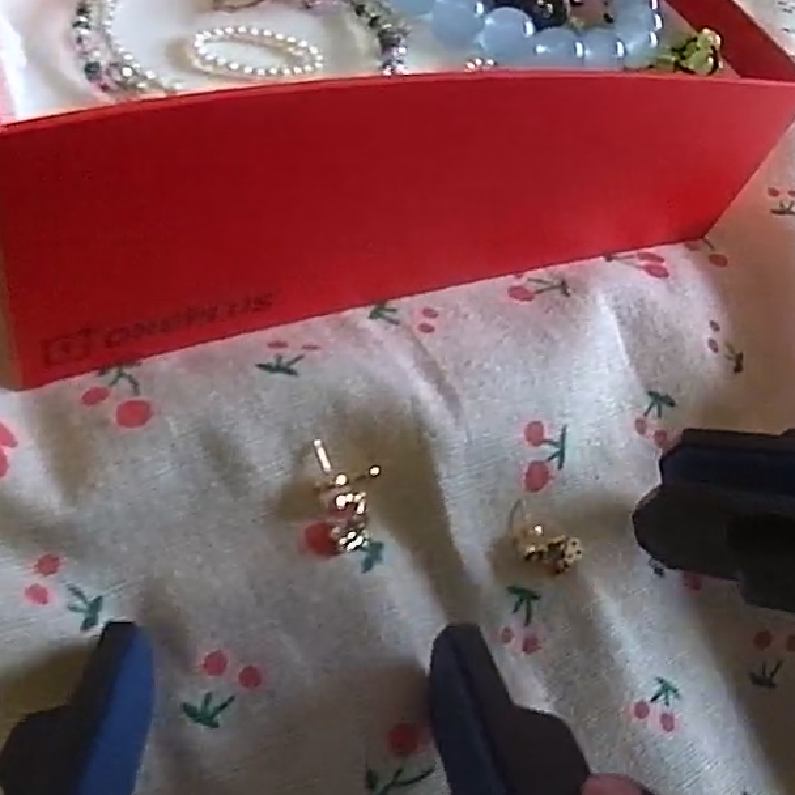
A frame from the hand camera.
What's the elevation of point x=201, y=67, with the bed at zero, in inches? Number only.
1.0
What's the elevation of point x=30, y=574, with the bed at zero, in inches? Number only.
0.0
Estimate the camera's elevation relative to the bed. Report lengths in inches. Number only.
4.7
